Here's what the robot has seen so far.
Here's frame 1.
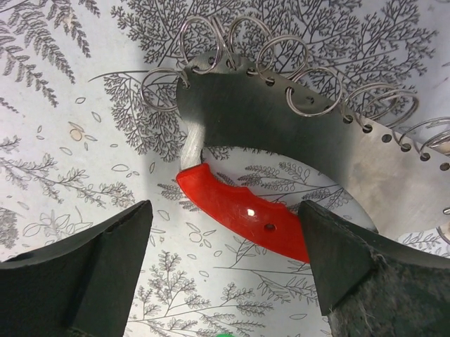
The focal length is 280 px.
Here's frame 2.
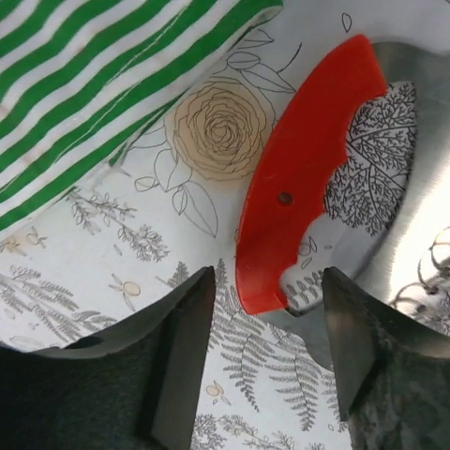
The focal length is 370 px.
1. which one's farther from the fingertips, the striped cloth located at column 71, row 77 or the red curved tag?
The striped cloth
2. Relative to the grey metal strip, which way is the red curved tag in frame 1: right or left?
Left
